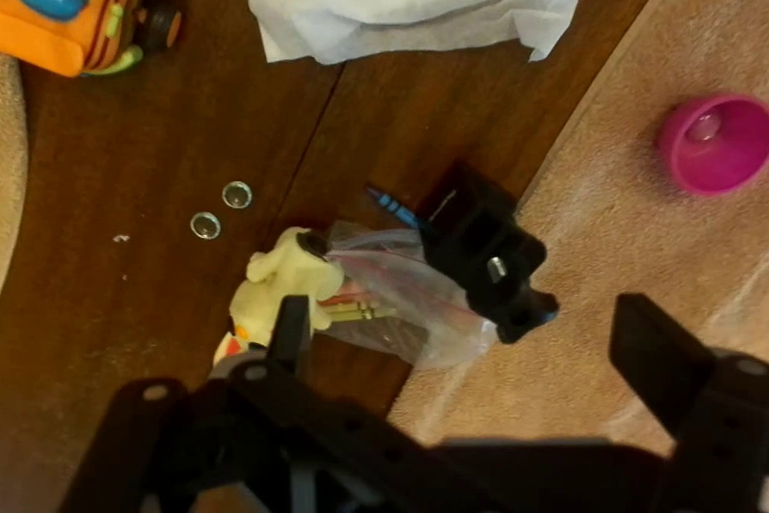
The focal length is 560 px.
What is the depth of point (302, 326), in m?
0.138
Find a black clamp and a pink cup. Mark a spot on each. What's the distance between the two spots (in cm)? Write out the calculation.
Black clamp: at (477, 259), depth ≈ 31.4 cm
Pink cup: at (716, 152), depth ≈ 34.1 cm
Difference in the image plane ≈ 16.3 cm
Depth difference = 34.1 − 31.4 = 2.7 cm
Straight-line distance = √(difference in the image plane² + depth difference²) = √(16.3² + 2.7²) = 16.5 cm
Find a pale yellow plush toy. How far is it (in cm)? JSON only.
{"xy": [281, 282], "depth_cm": 35.6}
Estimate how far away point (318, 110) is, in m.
0.346
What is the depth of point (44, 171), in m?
0.363
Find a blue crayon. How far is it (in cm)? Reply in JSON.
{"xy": [392, 206], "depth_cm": 37.0}
